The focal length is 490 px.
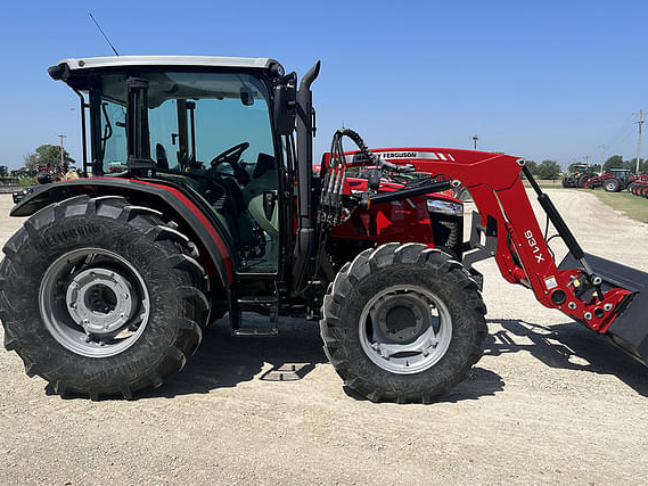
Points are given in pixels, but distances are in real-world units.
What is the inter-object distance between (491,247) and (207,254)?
2494 millimetres

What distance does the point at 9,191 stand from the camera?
3108cm

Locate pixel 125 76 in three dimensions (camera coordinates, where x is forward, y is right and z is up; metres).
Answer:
(3.85, -1.53, 1.29)

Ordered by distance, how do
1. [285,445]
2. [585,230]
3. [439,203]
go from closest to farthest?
[285,445] < [439,203] < [585,230]

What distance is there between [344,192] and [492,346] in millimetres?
2263

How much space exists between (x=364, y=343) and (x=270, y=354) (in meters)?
1.29

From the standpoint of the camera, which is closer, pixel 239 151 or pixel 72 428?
pixel 72 428

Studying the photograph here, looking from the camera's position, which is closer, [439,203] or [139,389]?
[139,389]

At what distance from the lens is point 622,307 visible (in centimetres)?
404

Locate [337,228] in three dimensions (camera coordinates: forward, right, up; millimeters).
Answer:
(4358, 122, 131)

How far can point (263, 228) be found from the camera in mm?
4094

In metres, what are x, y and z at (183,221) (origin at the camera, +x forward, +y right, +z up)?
(4.03, -1.14, 0.18)

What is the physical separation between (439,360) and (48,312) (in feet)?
9.54

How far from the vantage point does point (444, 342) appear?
3.70 metres

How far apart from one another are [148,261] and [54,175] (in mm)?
20859

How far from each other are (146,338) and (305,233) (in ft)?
4.61

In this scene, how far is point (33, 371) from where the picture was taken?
361 centimetres

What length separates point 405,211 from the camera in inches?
171

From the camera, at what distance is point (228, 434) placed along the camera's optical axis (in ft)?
10.5

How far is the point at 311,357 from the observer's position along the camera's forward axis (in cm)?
456

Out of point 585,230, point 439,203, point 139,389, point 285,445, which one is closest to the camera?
point 285,445

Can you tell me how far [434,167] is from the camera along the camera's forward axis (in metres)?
4.16

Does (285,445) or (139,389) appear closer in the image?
(285,445)
